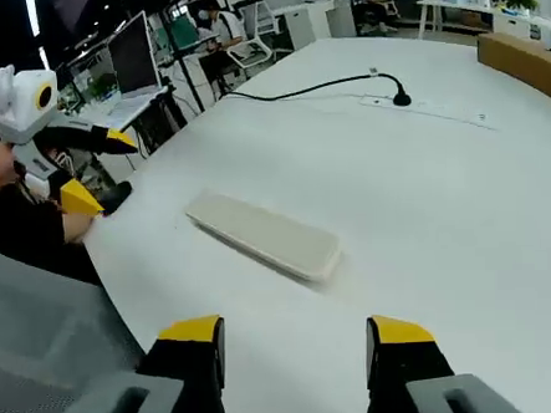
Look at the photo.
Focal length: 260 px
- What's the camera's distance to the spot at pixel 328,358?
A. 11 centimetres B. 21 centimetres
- B
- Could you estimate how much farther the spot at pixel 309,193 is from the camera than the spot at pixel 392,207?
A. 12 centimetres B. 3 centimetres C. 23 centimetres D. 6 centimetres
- D
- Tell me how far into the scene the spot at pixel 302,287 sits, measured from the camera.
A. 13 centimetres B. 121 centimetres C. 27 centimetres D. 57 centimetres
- C
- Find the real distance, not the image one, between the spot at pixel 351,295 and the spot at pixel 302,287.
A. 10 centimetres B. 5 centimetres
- B
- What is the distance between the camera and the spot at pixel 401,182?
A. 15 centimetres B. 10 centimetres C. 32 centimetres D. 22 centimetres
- C
